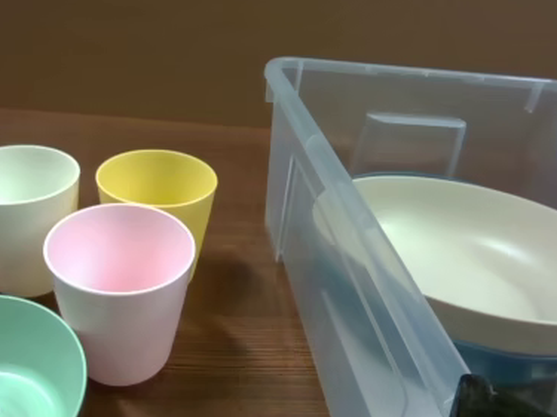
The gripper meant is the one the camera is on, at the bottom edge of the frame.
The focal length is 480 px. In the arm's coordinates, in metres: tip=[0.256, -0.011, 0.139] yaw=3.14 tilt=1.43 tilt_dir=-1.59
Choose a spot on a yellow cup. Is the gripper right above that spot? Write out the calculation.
Yellow cup: at (158, 177)
Going straight down, the gripper lands: below the image
Gap right in the image ≈ -0.037 m
Gap up in the image ≈ 0.243 m
Image right, in the arm's axes = (cos(yaw), sin(yaw)) = (cos(3.14), sin(3.14)) = (-1.000, 0.002)
Image up, in the arm's axes = (-sin(yaw), cos(yaw)) = (-0.002, -1.000)
Move = gap right · image right + gap up · image up = -0.037 · (-1.000, 0.002) + 0.243 · (-0.002, -1.000) = (0.037, -0.243) m
Target = tip + move = (0.256, -0.011) + (0.037, -0.243) = (0.293, -0.254) m
Length of the move = √(0.037² + (-0.243)²) = 0.246 m
Lined up (within 0.02 m)? 0.246 ≥ 0.02, so no
